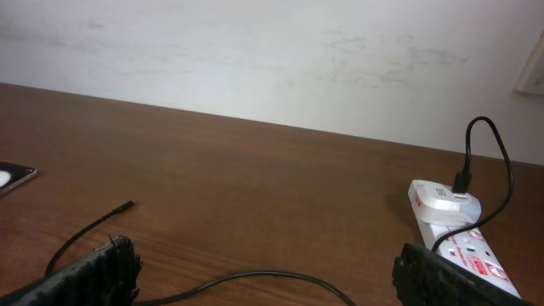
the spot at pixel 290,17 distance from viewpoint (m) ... 0.541
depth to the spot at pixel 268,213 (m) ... 0.369
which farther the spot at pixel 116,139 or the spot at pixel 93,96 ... spot at pixel 93,96
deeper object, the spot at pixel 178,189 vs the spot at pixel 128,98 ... spot at pixel 128,98
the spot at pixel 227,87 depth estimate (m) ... 0.632
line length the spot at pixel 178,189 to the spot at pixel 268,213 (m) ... 0.139
